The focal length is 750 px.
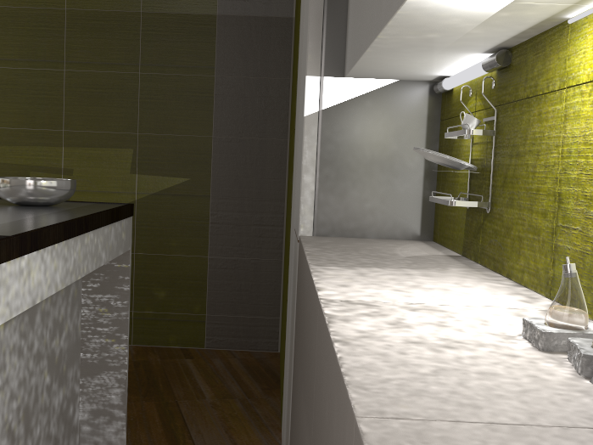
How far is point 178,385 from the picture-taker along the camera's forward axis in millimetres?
4404

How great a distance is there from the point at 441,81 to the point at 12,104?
366cm

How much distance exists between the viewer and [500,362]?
99 centimetres

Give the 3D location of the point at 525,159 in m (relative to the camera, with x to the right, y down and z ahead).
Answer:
(0.51, -0.14, 1.70)

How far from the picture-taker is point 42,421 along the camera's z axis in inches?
107

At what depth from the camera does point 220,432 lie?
12.1ft

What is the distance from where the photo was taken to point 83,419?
3.25 meters

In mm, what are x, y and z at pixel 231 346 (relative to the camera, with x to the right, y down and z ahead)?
(-464, 881, 5313)

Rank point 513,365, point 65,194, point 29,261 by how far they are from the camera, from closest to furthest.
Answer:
1. point 513,365
2. point 29,261
3. point 65,194

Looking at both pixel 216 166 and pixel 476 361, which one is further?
pixel 216 166

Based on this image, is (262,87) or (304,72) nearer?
(304,72)

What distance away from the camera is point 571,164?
1.44 metres

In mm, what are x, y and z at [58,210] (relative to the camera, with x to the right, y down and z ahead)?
(-860, -45, 2683)

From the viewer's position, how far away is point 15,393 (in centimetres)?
240

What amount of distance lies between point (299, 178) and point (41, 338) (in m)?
1.10

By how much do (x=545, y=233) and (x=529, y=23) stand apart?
1.39ft

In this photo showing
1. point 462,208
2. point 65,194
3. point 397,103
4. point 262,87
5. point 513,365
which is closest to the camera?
point 513,365

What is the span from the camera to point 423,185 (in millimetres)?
2615

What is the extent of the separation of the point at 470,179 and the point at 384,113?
531 mm

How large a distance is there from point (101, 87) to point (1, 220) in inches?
124

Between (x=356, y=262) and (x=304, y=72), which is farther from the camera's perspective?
(x=304, y=72)

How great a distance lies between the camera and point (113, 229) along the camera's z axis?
9.30 feet

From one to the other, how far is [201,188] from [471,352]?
4302mm
